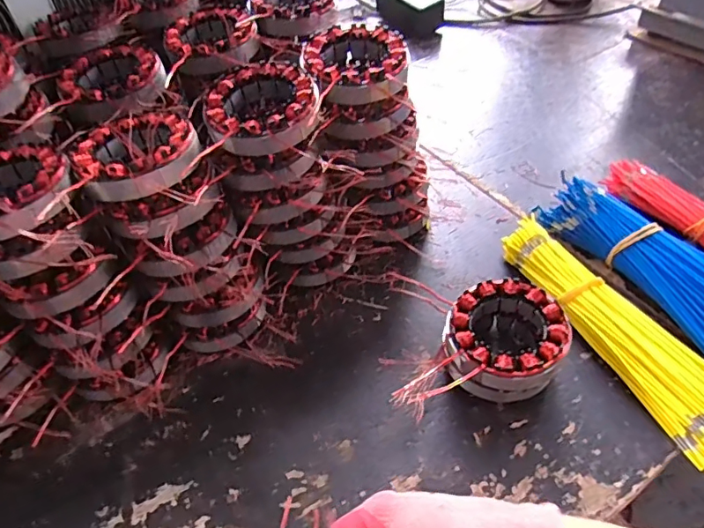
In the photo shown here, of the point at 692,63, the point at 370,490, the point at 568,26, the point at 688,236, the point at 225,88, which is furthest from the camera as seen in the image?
the point at 568,26

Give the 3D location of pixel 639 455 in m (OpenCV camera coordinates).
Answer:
(0.206, 0.137, 0.368)

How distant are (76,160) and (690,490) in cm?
102.0

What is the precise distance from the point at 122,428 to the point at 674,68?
0.83 m

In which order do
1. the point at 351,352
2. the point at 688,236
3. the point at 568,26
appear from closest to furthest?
1. the point at 351,352
2. the point at 688,236
3. the point at 568,26

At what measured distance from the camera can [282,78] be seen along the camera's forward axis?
40.9 cm

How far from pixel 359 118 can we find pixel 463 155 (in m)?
0.24

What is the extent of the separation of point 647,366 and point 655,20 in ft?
2.09

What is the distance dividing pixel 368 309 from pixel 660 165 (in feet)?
1.28

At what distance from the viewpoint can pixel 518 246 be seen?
1.584 feet

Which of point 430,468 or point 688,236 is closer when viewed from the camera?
point 430,468

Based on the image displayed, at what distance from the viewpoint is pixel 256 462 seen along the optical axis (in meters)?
0.39

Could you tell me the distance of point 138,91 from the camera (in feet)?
1.38

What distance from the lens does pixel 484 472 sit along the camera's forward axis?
370mm

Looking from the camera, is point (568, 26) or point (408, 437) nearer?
point (408, 437)

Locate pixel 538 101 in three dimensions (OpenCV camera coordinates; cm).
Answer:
(25.4, -22.1, 69.9)

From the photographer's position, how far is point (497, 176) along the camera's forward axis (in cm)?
59.6

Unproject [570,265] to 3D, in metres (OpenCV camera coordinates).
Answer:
(0.197, 0.002, 0.464)

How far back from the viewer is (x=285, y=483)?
1.236 feet

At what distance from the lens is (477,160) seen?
61.3 cm

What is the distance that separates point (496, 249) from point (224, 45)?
0.32m

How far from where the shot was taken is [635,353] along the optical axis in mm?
402
